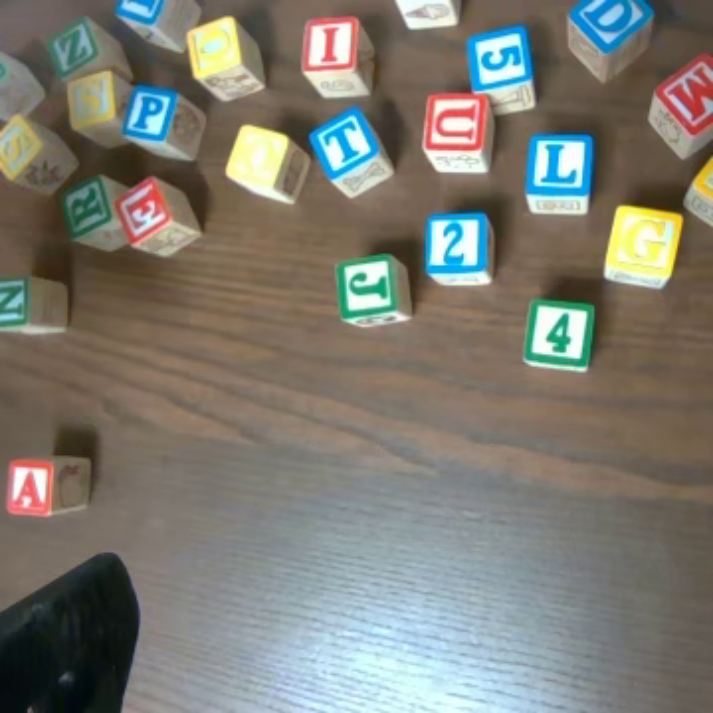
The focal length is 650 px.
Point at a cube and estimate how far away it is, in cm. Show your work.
Location: (375, 300)
Opposite edges: (370, 256), (377, 325)
Apparent size = √((377 − 370)² + (325 − 256)²) = 69 px
Real size ≈ 3.5 cm
Depth = focal length × real size / apparent size = 650 × 3.5 / 69 = 33.0 cm
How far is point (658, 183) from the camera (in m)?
0.328
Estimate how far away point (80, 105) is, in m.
0.371
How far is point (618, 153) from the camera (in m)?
0.333
